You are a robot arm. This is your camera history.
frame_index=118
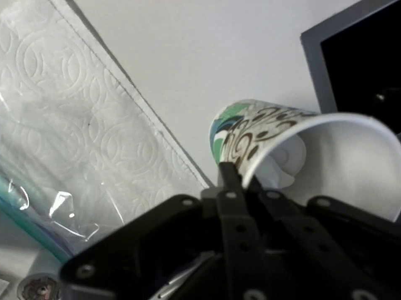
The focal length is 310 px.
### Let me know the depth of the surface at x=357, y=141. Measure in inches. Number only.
7.0

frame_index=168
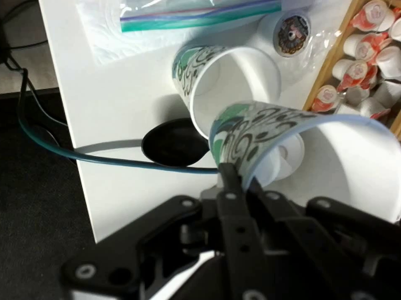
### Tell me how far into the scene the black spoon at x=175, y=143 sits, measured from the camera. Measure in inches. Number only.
14.8

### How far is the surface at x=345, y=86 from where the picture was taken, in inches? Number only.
16.7

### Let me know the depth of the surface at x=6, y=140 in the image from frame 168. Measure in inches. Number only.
47.5

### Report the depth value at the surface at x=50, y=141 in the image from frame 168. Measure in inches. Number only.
49.5

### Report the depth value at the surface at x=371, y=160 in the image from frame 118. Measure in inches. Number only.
6.9

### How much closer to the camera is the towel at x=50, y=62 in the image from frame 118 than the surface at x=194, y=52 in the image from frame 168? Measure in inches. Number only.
1.9

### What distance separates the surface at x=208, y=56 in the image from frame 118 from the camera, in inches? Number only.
11.6

